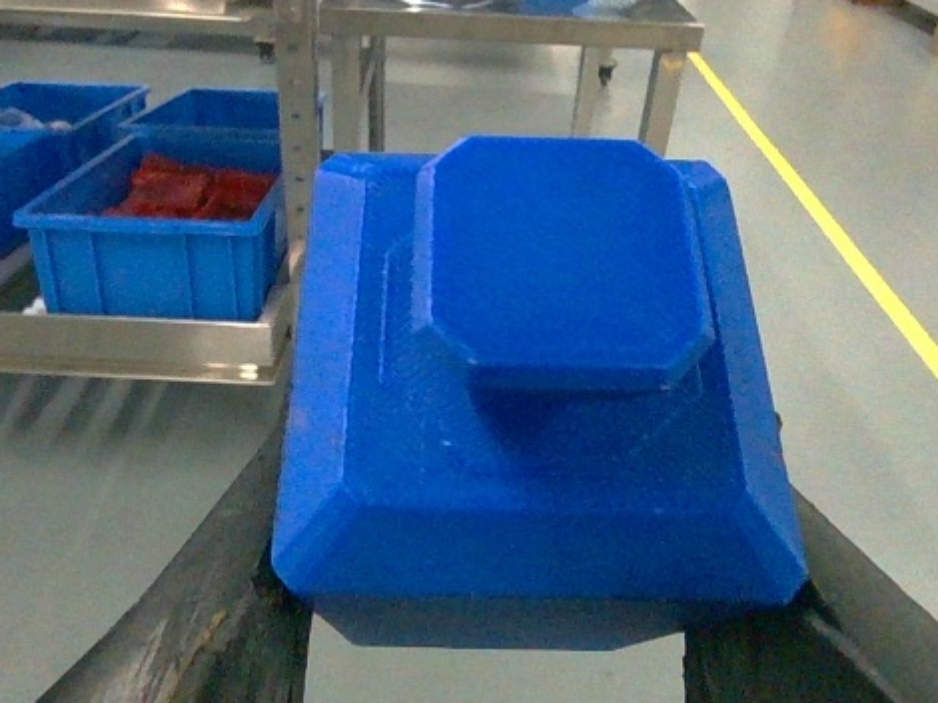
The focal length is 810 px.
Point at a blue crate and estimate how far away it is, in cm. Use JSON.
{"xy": [98, 264], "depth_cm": 118.0}
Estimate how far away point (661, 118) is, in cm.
122.5
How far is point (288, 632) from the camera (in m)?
0.07
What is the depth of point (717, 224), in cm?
7.9
